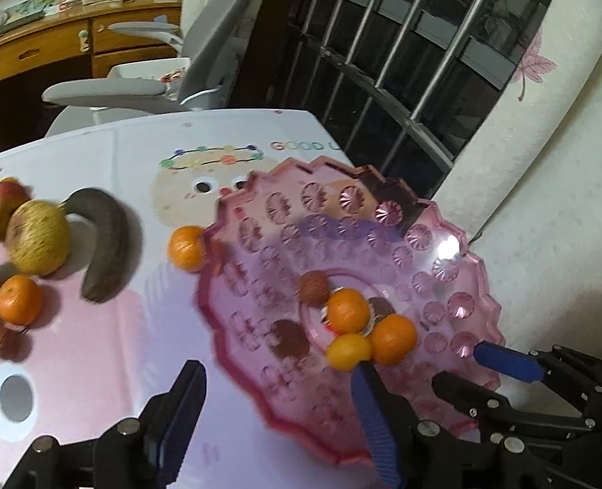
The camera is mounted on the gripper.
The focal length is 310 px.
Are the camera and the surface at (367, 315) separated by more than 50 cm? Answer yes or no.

no

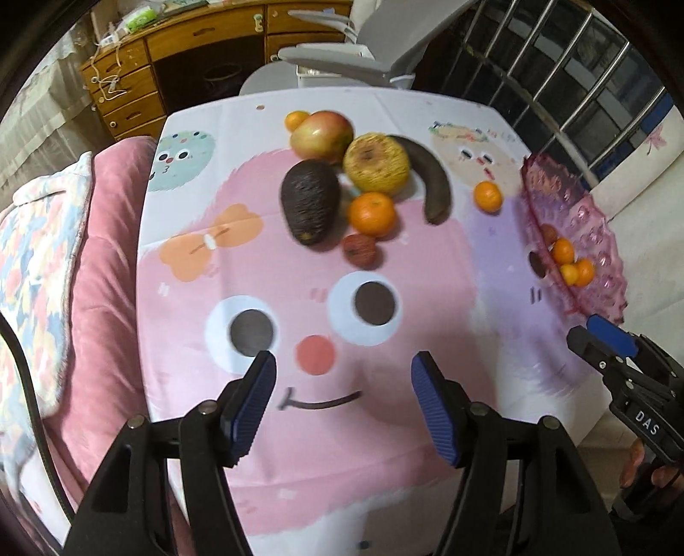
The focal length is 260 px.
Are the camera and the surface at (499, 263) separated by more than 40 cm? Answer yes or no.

no

